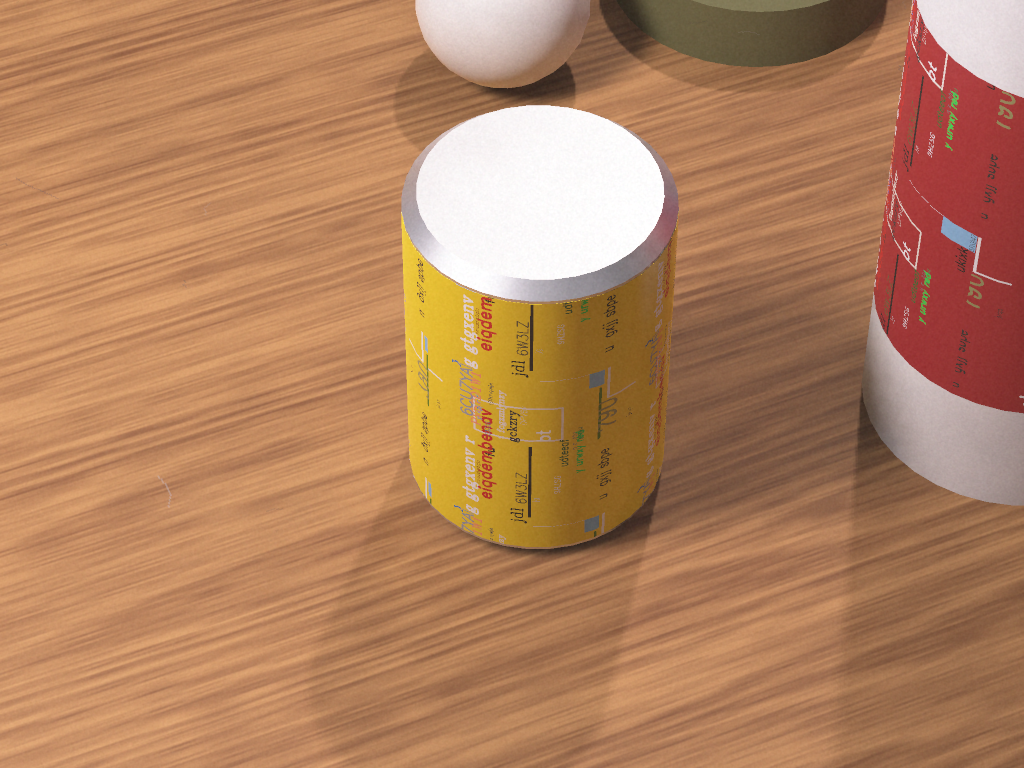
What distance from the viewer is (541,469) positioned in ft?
2.736

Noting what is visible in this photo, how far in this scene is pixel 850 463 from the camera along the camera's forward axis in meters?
0.887

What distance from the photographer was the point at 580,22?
38.18 inches

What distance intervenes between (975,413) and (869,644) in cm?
7.2

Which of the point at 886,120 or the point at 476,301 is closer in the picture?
the point at 476,301

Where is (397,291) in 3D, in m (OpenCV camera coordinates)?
(-0.035, -0.028, 0.933)

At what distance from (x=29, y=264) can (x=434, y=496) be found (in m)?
0.163

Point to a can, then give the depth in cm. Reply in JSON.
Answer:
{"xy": [538, 323], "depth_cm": 79.0}

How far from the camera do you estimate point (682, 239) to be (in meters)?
0.948

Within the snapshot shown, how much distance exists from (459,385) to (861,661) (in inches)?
5.36

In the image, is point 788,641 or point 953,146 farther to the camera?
point 788,641

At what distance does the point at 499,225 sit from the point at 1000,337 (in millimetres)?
143

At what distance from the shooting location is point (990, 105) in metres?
0.772

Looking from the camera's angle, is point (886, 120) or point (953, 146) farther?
point (886, 120)

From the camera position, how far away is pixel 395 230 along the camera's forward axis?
950 millimetres

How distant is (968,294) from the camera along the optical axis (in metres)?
0.822

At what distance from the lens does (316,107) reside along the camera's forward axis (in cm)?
98.8

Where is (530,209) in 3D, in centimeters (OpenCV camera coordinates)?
(0.5, -4.6, 80.1)
